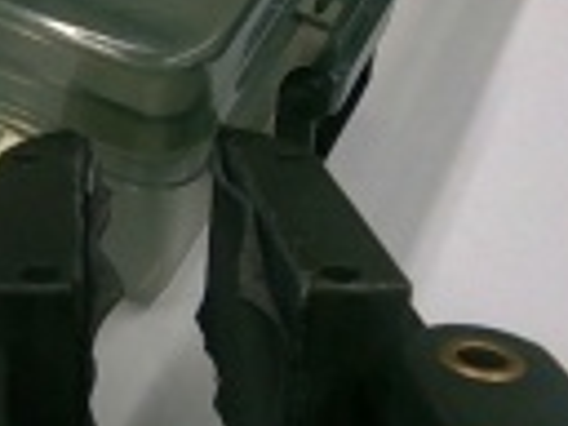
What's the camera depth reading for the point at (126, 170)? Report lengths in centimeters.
9.7 cm.

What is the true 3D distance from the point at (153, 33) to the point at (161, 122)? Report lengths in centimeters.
0.9 cm.

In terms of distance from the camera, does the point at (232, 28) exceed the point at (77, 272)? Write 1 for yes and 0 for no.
1

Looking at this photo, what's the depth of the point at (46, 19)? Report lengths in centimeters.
9.5 cm.

